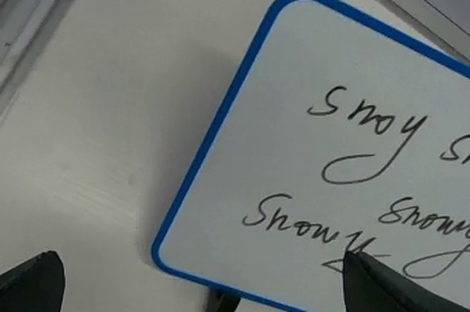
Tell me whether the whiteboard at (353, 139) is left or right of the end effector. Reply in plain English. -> Looks like right.
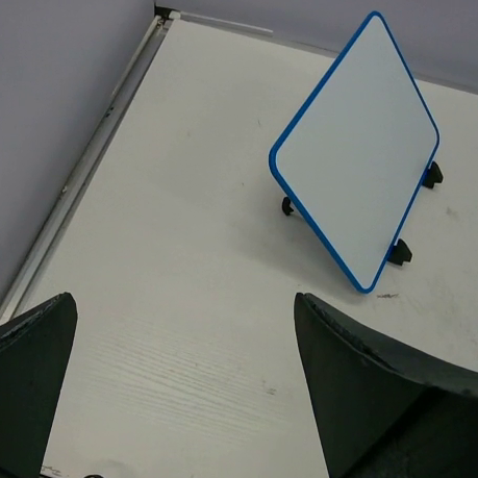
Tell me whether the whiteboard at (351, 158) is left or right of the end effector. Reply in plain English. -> Looks like right.
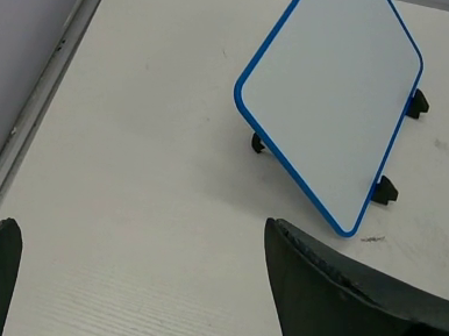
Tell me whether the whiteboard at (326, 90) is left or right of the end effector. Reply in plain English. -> Looks like right.
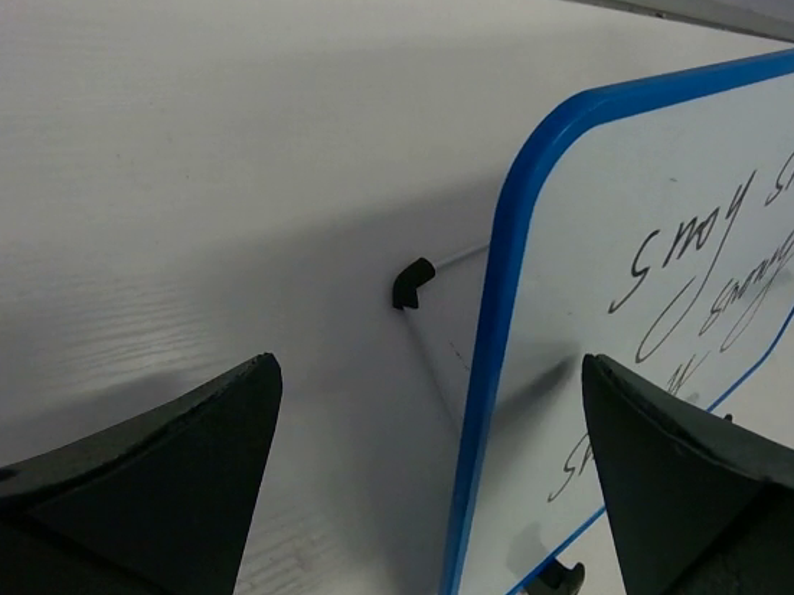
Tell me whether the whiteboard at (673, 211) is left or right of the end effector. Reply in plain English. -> Looks like right.
